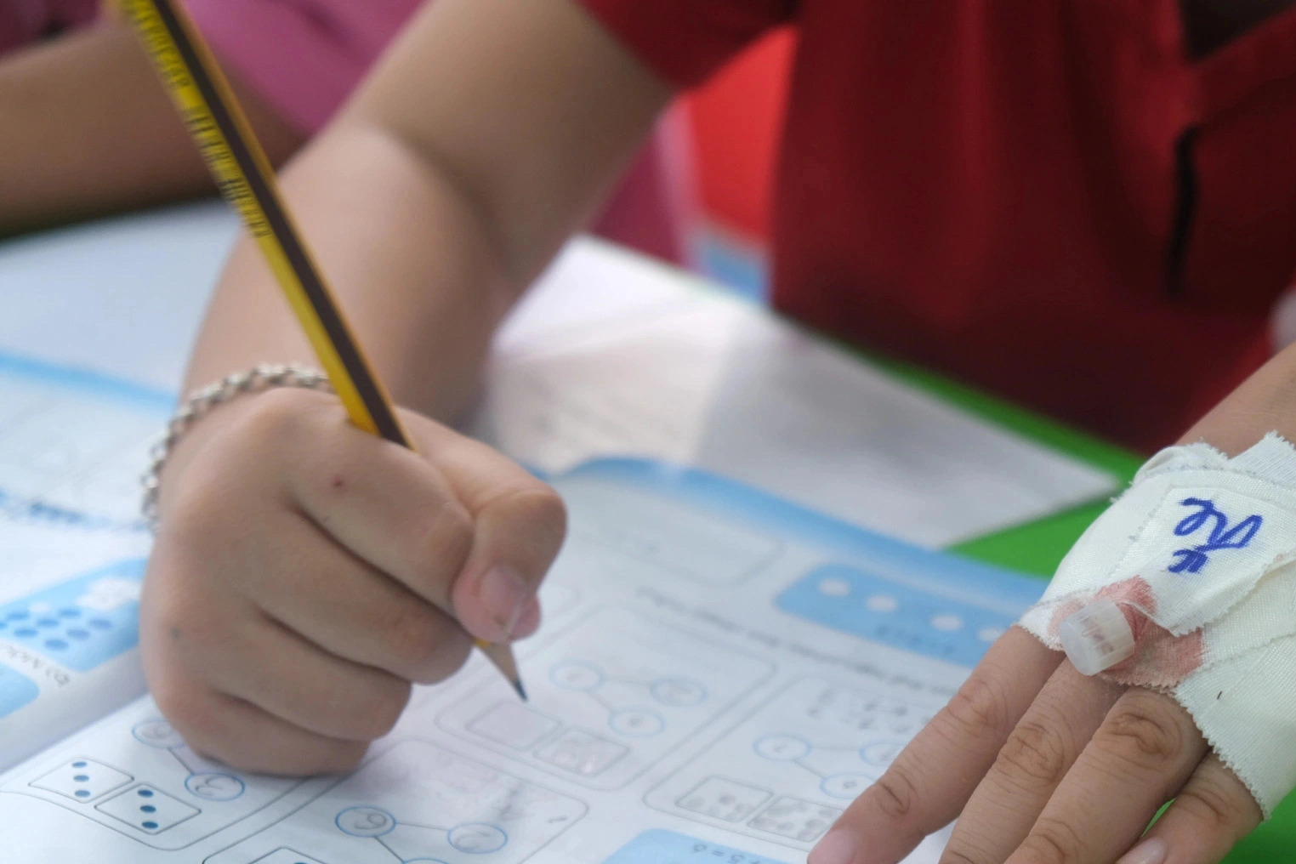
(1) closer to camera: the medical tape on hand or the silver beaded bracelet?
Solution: The medical tape on hand.
